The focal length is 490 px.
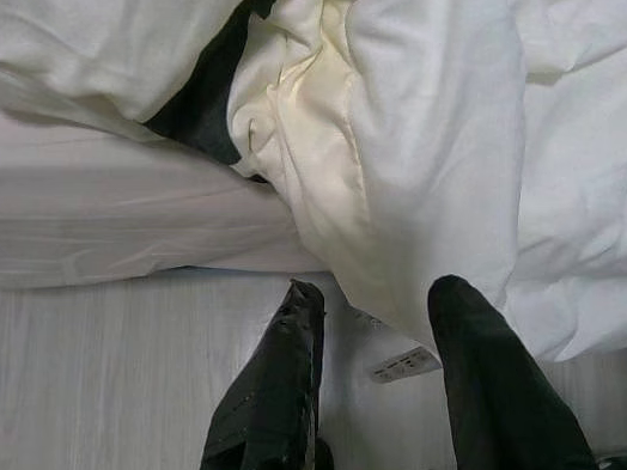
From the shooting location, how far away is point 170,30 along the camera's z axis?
14.3 cm

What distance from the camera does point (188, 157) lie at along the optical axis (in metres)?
0.233

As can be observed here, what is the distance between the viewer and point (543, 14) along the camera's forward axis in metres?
0.168

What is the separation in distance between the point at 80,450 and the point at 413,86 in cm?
62.3

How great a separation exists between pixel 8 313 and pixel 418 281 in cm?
62.6

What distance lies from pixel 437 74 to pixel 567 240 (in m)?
0.087

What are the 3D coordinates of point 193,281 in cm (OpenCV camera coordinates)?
(-15.2, 6.0, 61.6)

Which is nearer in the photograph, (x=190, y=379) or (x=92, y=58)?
(x=92, y=58)

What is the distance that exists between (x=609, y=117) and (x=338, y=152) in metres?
0.097

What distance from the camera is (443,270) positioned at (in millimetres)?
156

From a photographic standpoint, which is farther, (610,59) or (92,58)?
(610,59)

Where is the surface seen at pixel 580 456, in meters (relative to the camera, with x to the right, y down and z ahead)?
(0.034, 0.028, 0.059)

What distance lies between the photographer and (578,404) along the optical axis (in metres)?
0.608

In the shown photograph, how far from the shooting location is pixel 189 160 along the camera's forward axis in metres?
0.234

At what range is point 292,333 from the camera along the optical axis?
0.083 meters

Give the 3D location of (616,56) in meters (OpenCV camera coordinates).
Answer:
(0.110, -0.065, 0.172)

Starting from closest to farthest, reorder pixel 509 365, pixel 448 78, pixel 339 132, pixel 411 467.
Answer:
pixel 509 365 < pixel 448 78 < pixel 339 132 < pixel 411 467

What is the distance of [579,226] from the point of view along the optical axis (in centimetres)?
17.3

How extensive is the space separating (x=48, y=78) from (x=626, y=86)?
0.645 feet

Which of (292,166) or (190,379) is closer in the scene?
(292,166)

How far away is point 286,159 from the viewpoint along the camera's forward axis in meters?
0.188

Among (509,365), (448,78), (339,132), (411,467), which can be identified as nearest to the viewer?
(509,365)

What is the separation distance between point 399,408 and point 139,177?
18.47 inches
